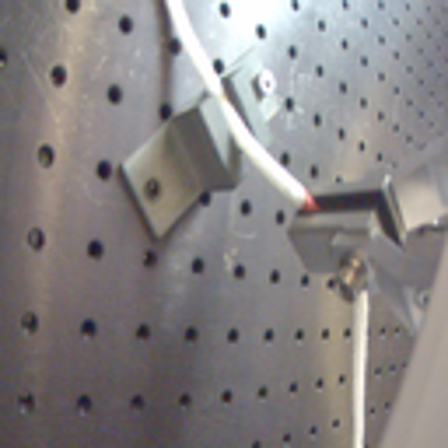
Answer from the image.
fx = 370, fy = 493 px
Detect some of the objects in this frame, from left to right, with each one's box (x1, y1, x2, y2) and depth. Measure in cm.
gray metal bracket: [122, 52, 280, 238]; 16.2 cm
white cable: [164, 0, 315, 210]; 15.1 cm

